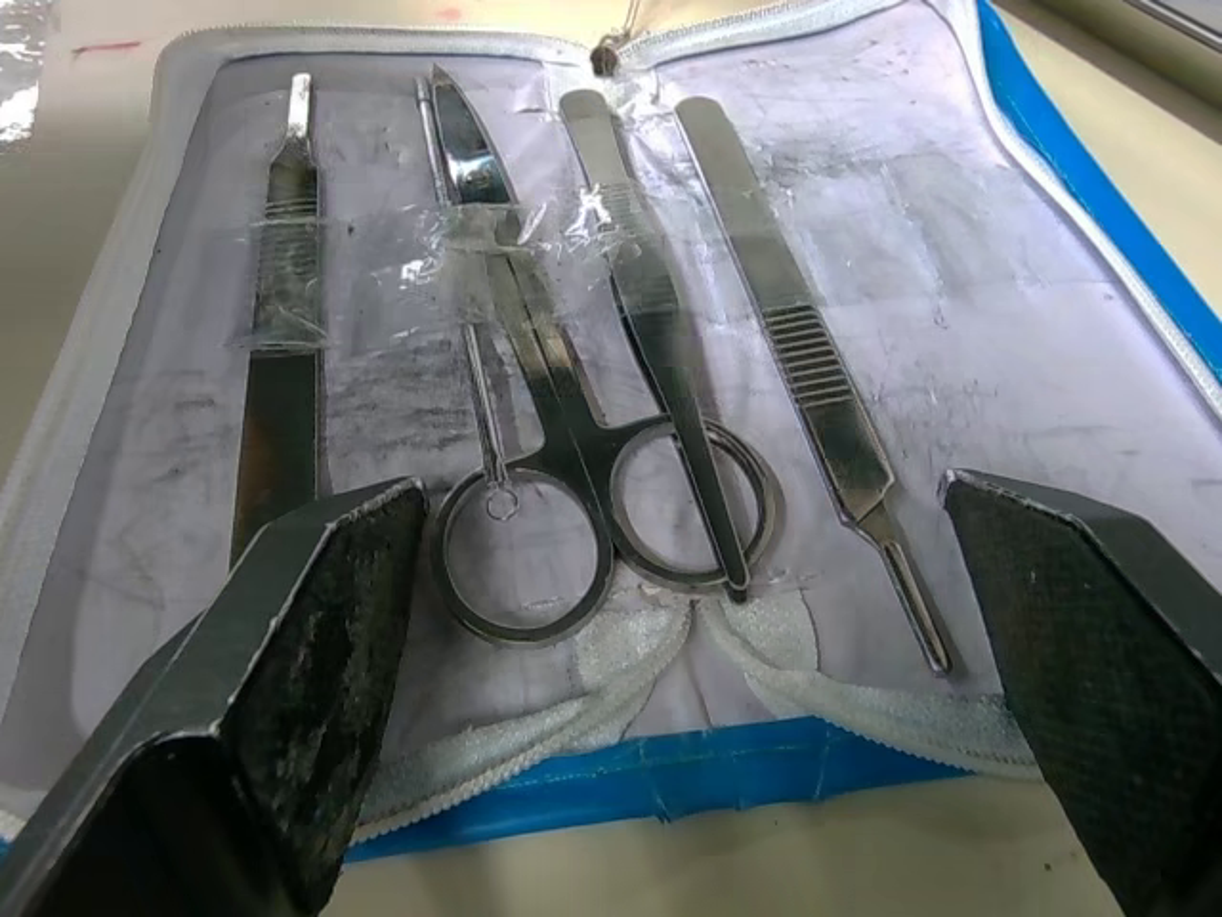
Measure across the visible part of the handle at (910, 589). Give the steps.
True size ≈ 1.8 cm
Opposite edges: (891, 540), (945, 675)
Size in the image = √((945 − 891)² + (675 − 540)²) = 145 px
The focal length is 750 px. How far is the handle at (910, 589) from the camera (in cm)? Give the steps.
Depth = focal length × true size ÷ size in the image = 750 × 1.8 ÷ 145 = 9.3 cm
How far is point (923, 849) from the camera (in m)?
0.08
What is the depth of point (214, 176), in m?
0.13
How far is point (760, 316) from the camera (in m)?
0.12
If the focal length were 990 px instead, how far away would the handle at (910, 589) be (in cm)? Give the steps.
Depth = focal length × true size ÷ size in the image = 990 × 1.8 ÷ 145 = 12.3 cm
